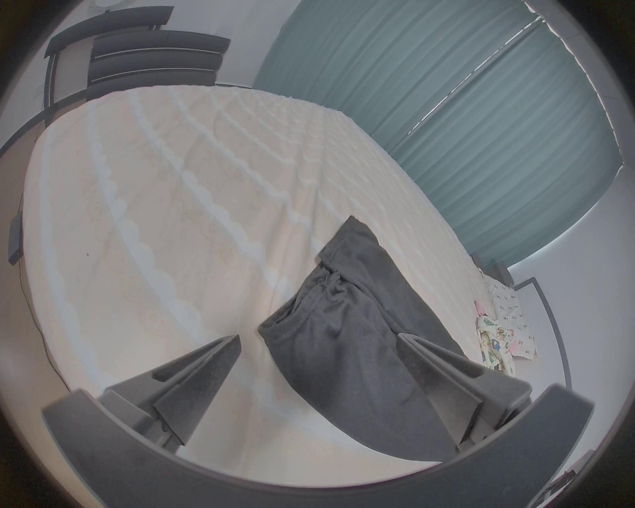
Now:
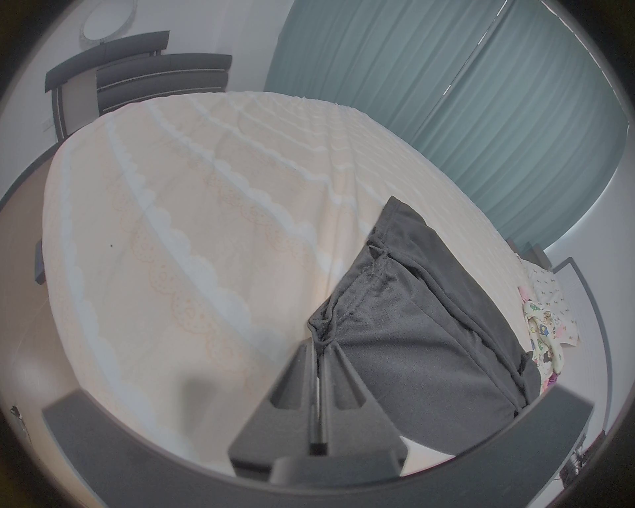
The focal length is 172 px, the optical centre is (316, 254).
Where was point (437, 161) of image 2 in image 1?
[414, 174]
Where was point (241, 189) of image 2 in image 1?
[204, 203]
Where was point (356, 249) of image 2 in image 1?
[305, 266]
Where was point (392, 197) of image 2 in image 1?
[351, 217]
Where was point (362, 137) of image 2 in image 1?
[340, 146]
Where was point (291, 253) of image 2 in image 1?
[241, 271]
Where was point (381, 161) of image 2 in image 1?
[351, 174]
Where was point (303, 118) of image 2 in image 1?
[282, 122]
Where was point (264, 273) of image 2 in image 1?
[214, 288]
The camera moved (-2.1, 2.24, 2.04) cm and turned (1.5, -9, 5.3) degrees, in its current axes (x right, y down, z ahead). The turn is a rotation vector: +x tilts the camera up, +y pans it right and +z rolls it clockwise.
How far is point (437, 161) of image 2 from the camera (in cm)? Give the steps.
In image 1: (414, 174)
Lens distortion: too large to triangulate
Depth ≈ 113.2 cm
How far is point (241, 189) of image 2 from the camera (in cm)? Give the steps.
In image 1: (204, 203)
Lens distortion: too large to triangulate
Depth ≈ 13.9 cm
